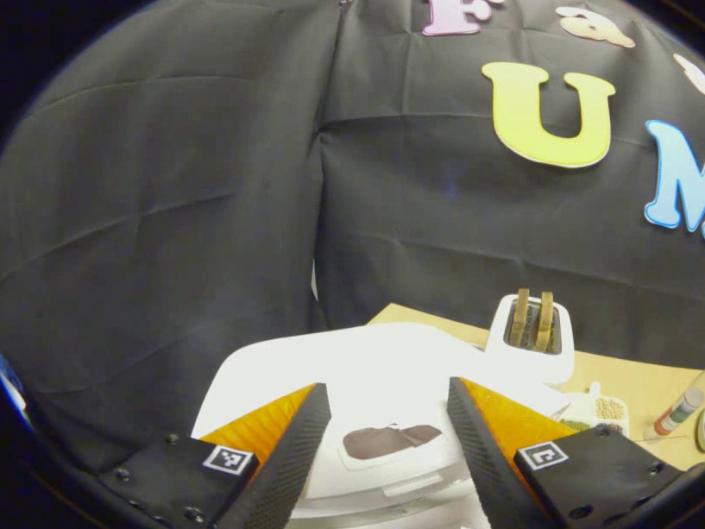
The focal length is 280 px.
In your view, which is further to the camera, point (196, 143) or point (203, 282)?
point (203, 282)

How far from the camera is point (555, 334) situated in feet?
1.130

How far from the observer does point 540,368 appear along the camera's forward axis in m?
0.281

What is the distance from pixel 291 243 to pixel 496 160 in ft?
2.049

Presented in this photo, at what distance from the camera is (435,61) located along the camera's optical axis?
0.530m

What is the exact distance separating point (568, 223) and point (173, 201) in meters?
0.954

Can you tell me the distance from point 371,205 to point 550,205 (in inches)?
19.42

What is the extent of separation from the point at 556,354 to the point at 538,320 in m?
0.077

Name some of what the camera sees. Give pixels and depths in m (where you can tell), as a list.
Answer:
- white rice cooker (381, 368)
- white toaster (532, 333): 0.353 m
- bottle (692, 394)

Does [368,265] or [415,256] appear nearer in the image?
[415,256]

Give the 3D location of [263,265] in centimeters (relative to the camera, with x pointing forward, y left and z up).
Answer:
(77.2, 25.9, -0.2)

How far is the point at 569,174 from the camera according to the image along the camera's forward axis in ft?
1.497

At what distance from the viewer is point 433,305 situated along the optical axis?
2.566ft

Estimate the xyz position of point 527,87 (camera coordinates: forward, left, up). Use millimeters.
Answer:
(428, -404, 496)

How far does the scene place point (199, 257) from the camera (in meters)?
0.644

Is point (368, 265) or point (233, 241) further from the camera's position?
point (368, 265)

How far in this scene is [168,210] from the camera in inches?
21.98

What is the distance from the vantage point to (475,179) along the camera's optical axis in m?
0.599
